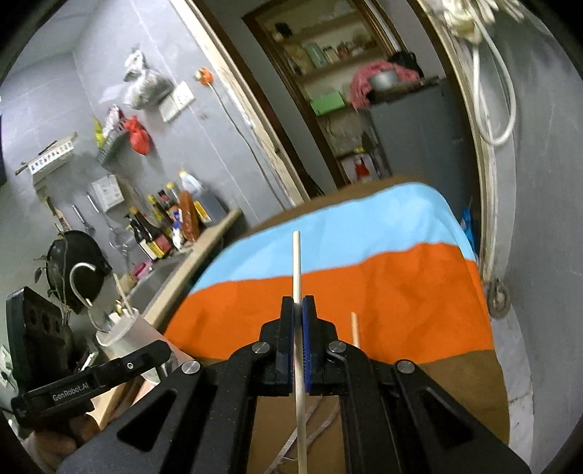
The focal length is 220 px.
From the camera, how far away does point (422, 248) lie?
25.3cm

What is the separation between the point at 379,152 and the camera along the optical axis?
1126 mm

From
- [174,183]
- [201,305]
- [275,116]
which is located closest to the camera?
[201,305]

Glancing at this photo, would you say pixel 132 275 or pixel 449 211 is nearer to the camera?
pixel 449 211

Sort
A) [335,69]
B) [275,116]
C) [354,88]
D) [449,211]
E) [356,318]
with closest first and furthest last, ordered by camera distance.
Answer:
[356,318] < [449,211] < [275,116] < [354,88] < [335,69]

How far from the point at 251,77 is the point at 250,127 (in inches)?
8.71

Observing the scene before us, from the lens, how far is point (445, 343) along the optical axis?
0.159m

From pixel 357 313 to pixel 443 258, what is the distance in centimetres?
12.8

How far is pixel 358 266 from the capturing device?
293mm

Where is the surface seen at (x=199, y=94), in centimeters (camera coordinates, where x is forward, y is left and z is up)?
(60.0, 32.4, 52.4)

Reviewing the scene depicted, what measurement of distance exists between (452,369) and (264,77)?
6.792 ft

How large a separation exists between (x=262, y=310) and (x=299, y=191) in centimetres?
55.8

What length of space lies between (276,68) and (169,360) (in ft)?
6.546

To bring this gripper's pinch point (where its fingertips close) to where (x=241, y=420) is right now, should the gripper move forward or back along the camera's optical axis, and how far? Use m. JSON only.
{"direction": "back", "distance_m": 0.085}

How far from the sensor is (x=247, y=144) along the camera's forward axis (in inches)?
27.44

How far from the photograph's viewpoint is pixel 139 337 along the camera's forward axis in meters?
0.208

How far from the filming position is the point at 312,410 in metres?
0.166

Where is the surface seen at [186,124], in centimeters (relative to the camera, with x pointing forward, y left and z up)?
(68.0, 40.0, 45.4)

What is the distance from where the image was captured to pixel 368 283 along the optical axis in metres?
0.263

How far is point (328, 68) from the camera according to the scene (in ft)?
4.576

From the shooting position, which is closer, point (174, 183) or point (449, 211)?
point (449, 211)

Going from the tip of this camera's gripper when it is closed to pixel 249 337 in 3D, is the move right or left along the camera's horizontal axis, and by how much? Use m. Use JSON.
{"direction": "left", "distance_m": 0.061}

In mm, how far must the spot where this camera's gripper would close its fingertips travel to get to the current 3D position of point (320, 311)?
149

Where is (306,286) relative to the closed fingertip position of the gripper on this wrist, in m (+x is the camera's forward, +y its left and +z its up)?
(0.185, -0.019, -0.021)

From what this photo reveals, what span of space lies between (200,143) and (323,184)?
1.445 metres

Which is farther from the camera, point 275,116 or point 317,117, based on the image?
point 317,117

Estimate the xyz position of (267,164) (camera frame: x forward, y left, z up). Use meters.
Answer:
(0.731, 0.088, 0.278)
